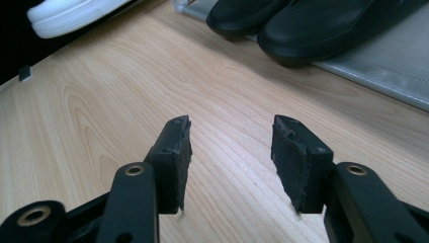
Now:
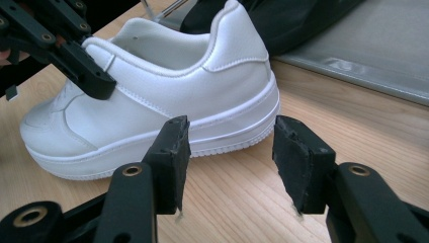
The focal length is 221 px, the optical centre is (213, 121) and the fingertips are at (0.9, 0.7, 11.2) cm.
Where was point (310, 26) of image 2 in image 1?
[361, 30]
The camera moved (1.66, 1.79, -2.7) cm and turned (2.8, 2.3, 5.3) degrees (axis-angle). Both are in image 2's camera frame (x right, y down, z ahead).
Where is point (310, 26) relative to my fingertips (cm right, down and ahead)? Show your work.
Same point in image 1: (361, 30)
Lens distortion: small
Without the rotation = (361, 30) rotated by (-2.8, -2.3, -5.3) degrees = (338, 32)
Disparity in x = 338 - 310 = 28 px
Pixels from centre = 338 - 213 = 125 px
Depth = (focal length * move right - pixels from centre * move ahead) / disparity = (221 * 1.66 - 125 * (-2.7)) / 28 = (366.86 - (-337.5)) / 28 = 704.36 / 28 = 25.2 cm
Right of the camera = (x - centre x) * depth / focal length = (310 - 213) * 25.2 / 221 = 11.1 cm
Down from the camera = (y - centre y) * depth / focal length = (26 - 121) * 25.2 / 221 = -10.8 cm
Offset = (right, down, depth) - fingertips = (11.1, -10.8, 25.2) - (0.9, 0.7, 11.2) = (10.2, -11.5, 14.0) cm
Is that point where the fingertips would close? no
